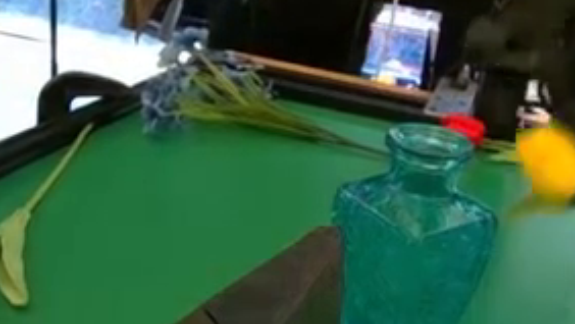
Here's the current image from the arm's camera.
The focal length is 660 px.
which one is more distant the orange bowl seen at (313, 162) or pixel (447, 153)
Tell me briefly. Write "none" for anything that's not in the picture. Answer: none
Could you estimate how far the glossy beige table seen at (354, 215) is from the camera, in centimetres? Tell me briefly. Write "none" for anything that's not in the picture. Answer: none
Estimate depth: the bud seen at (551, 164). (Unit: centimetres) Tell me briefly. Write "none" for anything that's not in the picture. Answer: I'd estimate 38.0 centimetres.
